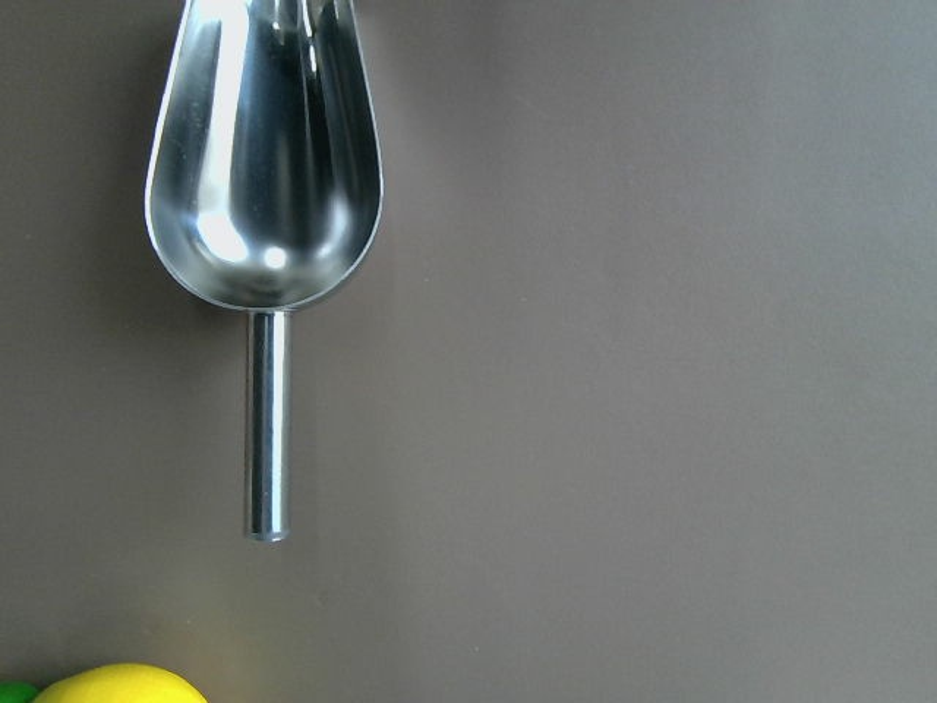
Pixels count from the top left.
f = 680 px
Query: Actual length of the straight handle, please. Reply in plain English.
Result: 3.8 inches.
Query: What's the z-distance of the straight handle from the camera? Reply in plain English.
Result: 11.2 inches.
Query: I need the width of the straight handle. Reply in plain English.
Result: Around 0.7 inches across.
